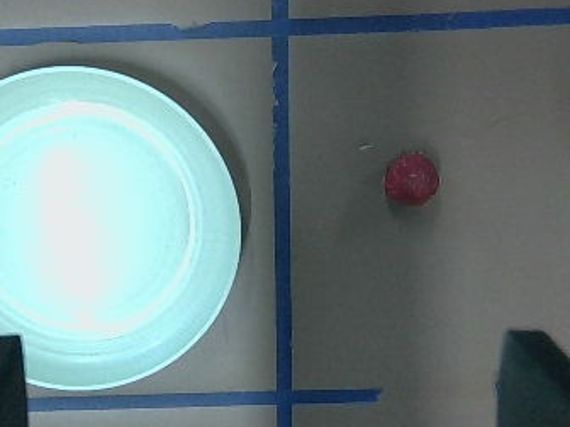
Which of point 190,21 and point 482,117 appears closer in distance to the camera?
point 190,21

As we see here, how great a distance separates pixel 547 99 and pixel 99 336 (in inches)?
12.13

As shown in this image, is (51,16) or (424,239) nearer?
(51,16)

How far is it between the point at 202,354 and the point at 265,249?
8.1 cm

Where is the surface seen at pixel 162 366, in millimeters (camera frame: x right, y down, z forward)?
(-75, 94, 487)

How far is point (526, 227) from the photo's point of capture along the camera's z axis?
0.507 meters

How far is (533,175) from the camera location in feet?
1.636

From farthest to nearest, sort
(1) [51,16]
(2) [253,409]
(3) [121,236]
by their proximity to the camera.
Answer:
(2) [253,409] → (3) [121,236] → (1) [51,16]

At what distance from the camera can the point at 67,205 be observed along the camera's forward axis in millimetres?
471

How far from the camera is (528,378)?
0.139m

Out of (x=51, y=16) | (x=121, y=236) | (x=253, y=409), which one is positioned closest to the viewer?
(x=51, y=16)

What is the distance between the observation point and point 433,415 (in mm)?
537

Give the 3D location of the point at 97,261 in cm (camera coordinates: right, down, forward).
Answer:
(-11.5, 3.0, 48.2)

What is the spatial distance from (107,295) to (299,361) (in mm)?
130

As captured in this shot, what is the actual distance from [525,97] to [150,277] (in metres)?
0.250

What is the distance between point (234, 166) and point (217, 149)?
15mm

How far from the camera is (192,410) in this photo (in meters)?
0.522

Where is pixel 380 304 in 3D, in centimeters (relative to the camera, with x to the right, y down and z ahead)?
(5.9, 5.7, 51.3)

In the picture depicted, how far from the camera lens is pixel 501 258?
0.511 metres

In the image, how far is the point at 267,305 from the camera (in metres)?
0.507

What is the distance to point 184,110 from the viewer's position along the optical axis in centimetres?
44.8

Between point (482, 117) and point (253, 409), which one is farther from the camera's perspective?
point (253, 409)

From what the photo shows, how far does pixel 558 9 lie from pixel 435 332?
0.210 meters
